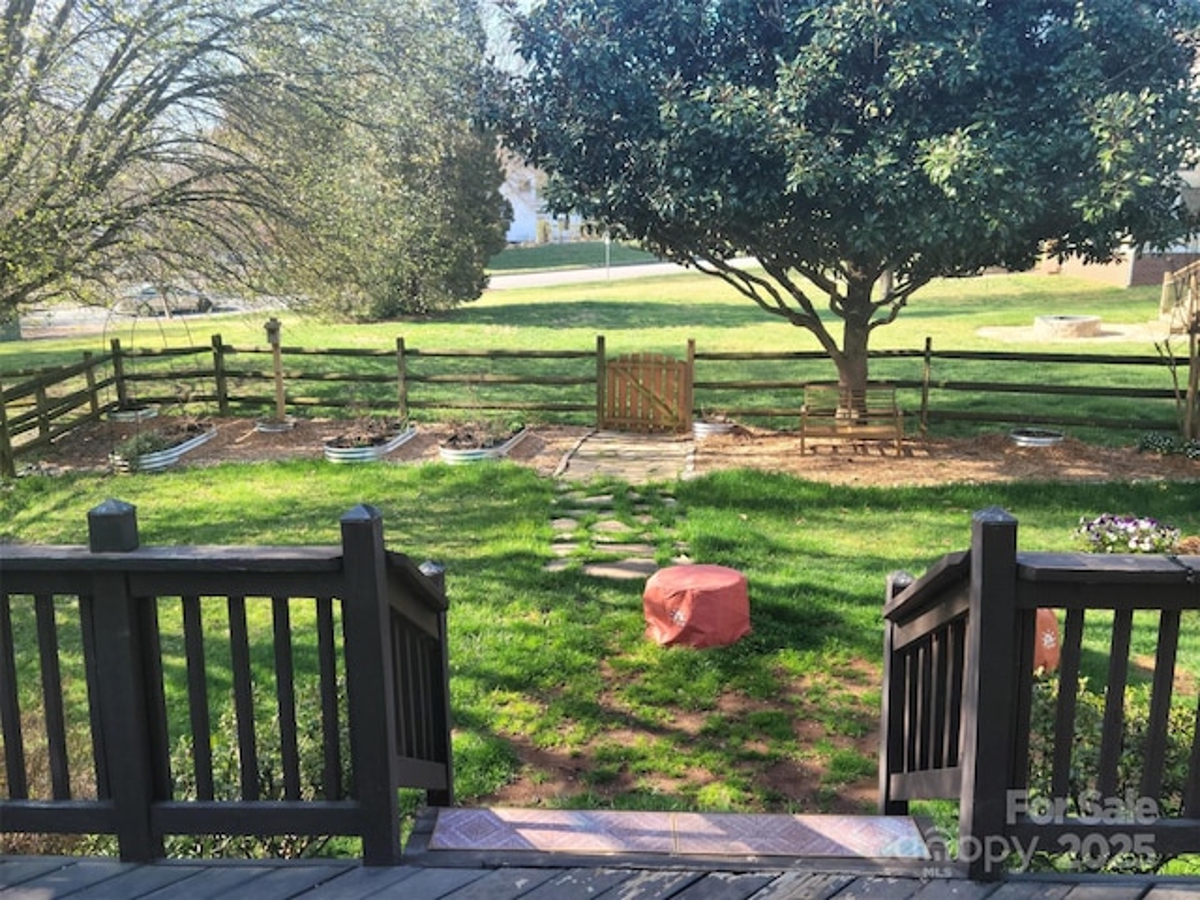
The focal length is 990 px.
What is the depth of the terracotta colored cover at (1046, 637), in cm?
544.9
